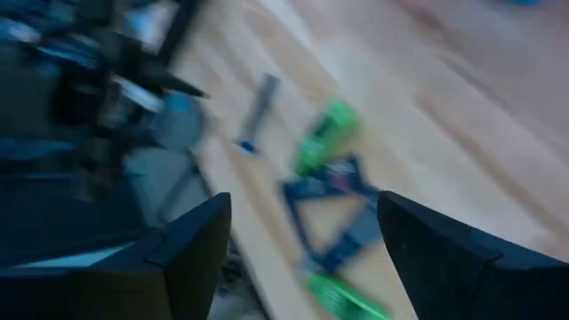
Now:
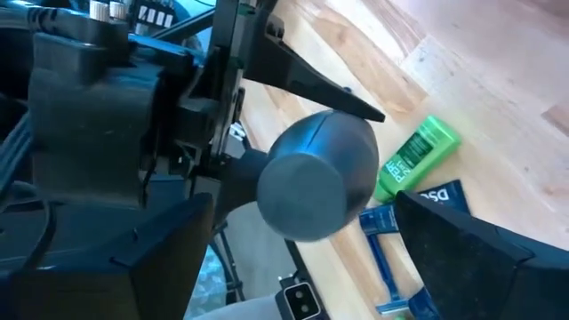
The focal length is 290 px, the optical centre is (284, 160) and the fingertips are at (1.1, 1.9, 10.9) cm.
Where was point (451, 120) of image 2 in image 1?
[351, 105]
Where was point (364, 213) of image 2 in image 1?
[287, 184]
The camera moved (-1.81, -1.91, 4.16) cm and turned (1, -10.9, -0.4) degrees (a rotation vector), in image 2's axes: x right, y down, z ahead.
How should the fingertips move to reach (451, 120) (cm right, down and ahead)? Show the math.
In image 1: (351, 105)
Lens distortion: small
Corrected for the turn = (351, 105) rotated by (-1, 10.9, 0.4) degrees = (413, 108)
Parallax in x = 413 − 451 = -38 px
Pixels from centre = 413 − 284 = 129 px
Depth = (focal length × move right − pixels from centre × move ahead) ÷ parallax = (290 × (-1.81) − 129 × 4.16) ÷ (-38) = (-524.9 − 536.64) ÷ (-38) = -1061.54 ÷ (-38) = 27.9 cm
Right of the camera = (x − centre x) × depth ÷ focal length = (451 − 284) × 27.9 ÷ 290 = 16.1 cm
Down from the camera = (y − centre y) × depth ÷ focal length = (120 − 160) × 27.9 ÷ 290 = -3.8 cm
From the fingertips = (right, down, depth) − fingertips = (16.1, -3.8, 27.9) − (1.1, 1.9, 10.9) = (15.0, -5.7, 17.0) cm
Between the fingers? no
